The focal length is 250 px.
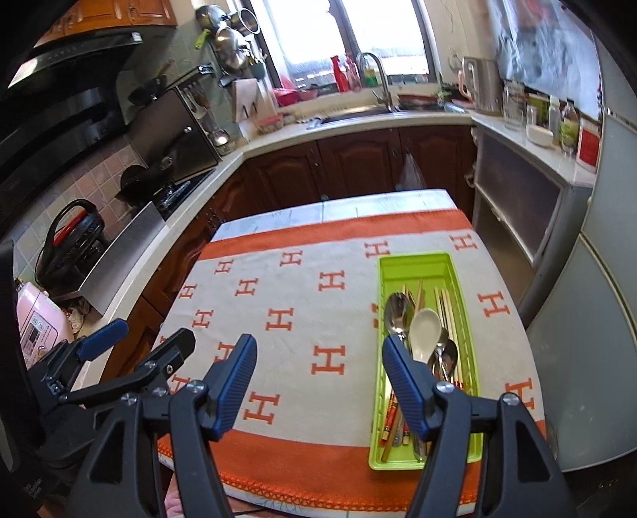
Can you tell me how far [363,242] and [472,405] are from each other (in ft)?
1.399

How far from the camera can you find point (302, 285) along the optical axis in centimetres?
43.9

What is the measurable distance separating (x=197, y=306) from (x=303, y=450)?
365mm

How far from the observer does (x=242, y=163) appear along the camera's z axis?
101.2 cm

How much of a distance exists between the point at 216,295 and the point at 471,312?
476 mm

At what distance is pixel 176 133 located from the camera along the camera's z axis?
0.810 m

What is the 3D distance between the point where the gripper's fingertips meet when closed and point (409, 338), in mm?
196

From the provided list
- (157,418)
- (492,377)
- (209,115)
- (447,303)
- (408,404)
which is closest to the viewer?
(157,418)

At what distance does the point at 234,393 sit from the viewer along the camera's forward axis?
0.085 meters

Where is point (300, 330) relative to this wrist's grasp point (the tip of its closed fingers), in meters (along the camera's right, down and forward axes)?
(-0.030, 0.050, 0.243)

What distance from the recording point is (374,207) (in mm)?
564

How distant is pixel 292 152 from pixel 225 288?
0.768 metres

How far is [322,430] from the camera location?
25.6cm

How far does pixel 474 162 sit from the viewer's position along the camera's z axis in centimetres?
89.0

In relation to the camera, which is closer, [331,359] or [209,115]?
[331,359]

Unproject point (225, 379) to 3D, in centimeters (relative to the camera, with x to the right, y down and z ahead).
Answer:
(-3.6, 4.1, 8.3)

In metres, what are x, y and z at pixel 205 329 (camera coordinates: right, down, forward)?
(-0.218, 0.104, 0.422)

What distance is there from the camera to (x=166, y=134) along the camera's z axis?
2.657 feet

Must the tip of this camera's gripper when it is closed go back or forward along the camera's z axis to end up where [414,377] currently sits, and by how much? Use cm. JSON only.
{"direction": "back", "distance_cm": 4.4}

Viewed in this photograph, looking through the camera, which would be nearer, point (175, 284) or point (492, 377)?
point (492, 377)

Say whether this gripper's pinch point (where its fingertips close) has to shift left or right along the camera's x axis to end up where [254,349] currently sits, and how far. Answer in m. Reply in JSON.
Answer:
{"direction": "left", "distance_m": 0.034}

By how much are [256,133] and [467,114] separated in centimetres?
112.2

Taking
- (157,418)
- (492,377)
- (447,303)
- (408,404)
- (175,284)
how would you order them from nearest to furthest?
(157,418), (408,404), (492,377), (447,303), (175,284)

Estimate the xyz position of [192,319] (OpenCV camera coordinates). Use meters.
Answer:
(-0.263, 0.092, 0.449)

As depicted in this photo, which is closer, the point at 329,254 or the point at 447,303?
the point at 447,303

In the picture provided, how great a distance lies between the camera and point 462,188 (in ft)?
3.274

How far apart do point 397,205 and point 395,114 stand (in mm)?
666
